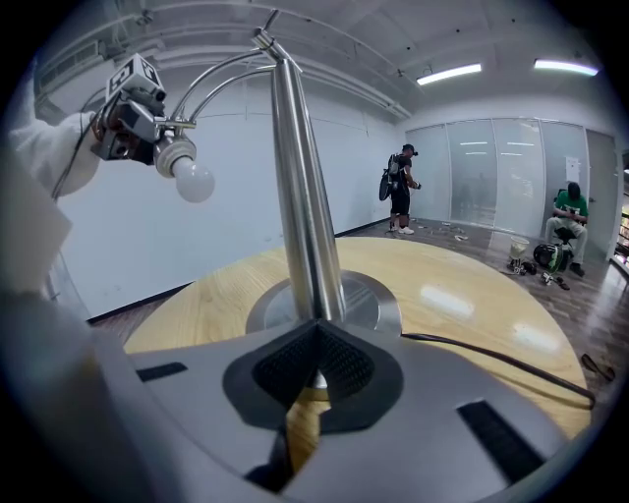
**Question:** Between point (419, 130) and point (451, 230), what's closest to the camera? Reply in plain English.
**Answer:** Point (451, 230).

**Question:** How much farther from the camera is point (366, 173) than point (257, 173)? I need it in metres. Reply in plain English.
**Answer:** Point (366, 173) sits 1.08m further back.

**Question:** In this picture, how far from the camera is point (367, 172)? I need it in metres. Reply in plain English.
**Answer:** Its depth is about 3.03m.

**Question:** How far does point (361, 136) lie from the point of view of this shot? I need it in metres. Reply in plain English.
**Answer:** About 2.74m.

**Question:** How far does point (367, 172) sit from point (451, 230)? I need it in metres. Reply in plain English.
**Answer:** Roughly 2.21m.

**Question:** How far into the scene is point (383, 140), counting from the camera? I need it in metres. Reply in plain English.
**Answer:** Depth: 3.12m.

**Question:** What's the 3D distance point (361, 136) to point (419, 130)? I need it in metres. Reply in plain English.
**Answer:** Roughly 1.89m in a straight line.

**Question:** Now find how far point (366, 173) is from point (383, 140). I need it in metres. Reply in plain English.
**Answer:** About 1.23m, straight-line.

